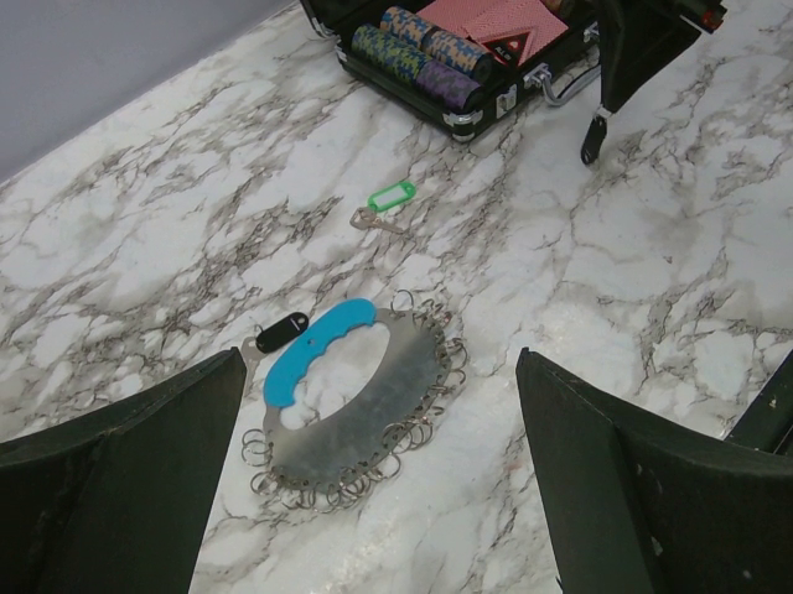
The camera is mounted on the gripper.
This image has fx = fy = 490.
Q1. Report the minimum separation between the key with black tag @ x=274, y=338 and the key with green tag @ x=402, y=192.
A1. 123 millimetres

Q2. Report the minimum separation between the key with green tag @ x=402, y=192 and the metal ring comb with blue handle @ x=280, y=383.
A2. 98 millimetres

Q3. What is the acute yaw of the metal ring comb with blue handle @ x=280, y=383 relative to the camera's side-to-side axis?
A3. 46°

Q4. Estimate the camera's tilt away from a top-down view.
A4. 30°

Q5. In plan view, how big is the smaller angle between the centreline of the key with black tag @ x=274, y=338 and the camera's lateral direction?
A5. 36°

